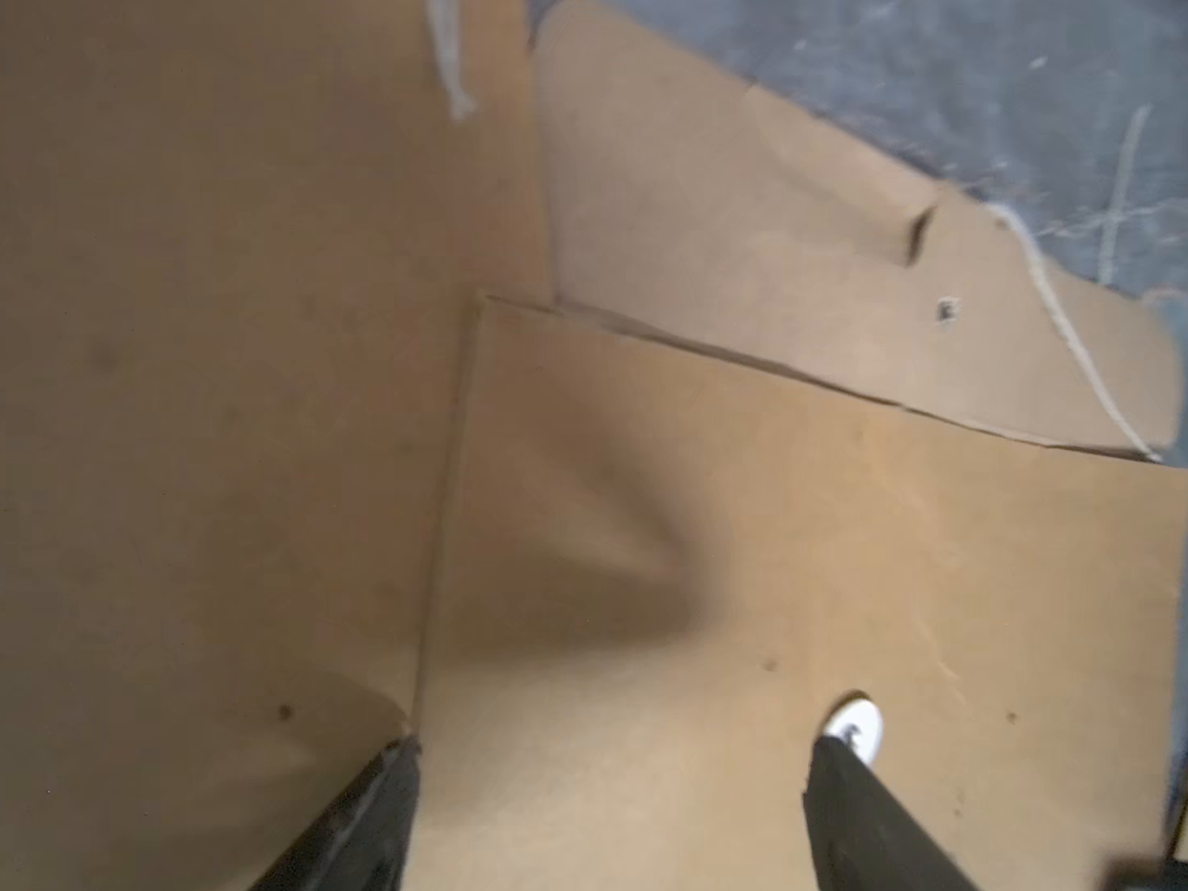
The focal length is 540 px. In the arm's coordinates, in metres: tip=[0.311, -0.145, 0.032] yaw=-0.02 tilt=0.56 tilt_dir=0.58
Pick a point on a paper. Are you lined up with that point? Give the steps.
Paper: at (727, 545)
Going straight down, the gripper lands at: (575, 729)
Offset right in the image ≈ 0.036 m
Offset up in the image ≈ 0.031 m
Image right, in the arm's axes = (cos(yaw), sin(yaw)) = (cos(-0.02), sin(-0.02)) = (1.000, -0.020)
Image up, in the arm's axes = (-sin(yaw), cos(yaw)) = (0.020, 1.000)
Move = offset right * image right + offset up * image up = 0.036 * (1.000, -0.020) + 0.031 * (0.020, 1.000) = (0.037, 0.030) m
Goal = tip + move = (0.311, -0.145) + (0.037, 0.030) = (0.348, -0.115) m
Distance to move = sqrt(0.037^2 + 0.030^2) = 0.048 m
Lined up (within 0.02 m)? 0.048 >= 0.02, so no
